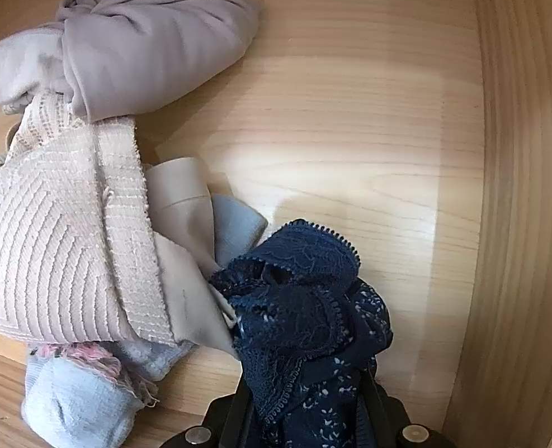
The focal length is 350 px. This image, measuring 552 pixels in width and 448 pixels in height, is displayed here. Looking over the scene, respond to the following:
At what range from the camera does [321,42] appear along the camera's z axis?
143 millimetres

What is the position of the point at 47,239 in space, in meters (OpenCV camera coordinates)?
(-0.072, 0.002, 0.091)

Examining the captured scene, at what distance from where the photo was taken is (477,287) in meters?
0.121

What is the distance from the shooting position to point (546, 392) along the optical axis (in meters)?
0.056

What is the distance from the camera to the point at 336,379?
0.090 m

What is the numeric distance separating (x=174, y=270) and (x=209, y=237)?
29 millimetres

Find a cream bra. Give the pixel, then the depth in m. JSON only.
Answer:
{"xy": [37, 261], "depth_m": 0.090}

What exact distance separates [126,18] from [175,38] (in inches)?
0.90

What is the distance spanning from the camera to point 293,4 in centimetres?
14.5

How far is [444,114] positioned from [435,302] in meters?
0.081

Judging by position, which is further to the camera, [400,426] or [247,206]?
[247,206]

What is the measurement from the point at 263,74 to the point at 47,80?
96 millimetres

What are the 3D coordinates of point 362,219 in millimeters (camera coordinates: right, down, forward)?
(35, -2, 137)

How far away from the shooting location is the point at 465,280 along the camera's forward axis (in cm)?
12.7

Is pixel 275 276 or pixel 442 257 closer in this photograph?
pixel 275 276

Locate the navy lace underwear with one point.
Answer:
(300, 305)

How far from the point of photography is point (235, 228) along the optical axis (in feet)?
0.452

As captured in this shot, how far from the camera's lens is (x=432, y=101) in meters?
0.133

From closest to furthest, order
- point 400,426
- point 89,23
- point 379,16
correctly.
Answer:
1. point 400,426
2. point 89,23
3. point 379,16
